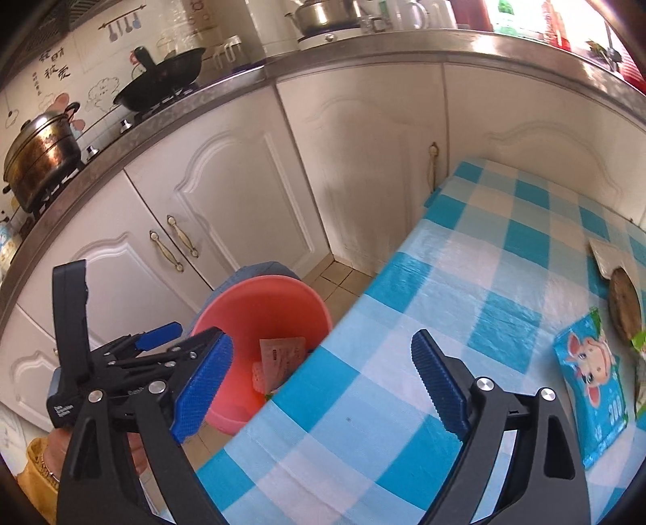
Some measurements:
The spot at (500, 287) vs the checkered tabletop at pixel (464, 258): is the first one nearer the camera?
Yes
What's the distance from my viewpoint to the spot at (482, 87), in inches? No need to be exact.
9
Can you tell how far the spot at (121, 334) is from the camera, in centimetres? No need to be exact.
45
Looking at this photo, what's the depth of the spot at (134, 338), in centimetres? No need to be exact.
19
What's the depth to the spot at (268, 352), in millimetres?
413
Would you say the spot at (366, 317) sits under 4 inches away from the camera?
No
